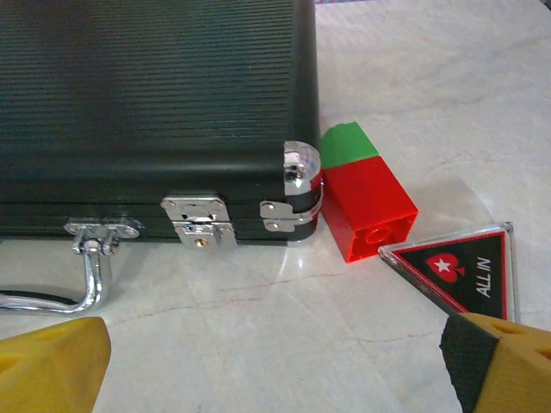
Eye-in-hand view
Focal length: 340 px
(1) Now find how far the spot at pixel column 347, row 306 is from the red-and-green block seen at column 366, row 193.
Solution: Approximately 5.4 centimeters
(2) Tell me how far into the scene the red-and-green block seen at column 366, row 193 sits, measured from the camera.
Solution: Approximately 16.0 centimeters
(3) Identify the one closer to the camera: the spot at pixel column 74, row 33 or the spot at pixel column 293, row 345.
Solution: The spot at pixel column 293, row 345
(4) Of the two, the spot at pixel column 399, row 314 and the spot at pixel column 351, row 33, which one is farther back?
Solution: The spot at pixel column 351, row 33
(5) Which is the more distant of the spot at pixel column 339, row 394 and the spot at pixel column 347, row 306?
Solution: The spot at pixel column 347, row 306
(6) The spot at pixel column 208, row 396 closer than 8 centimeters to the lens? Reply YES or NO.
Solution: NO
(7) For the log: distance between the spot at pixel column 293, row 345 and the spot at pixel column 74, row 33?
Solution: Approximately 21.9 centimeters
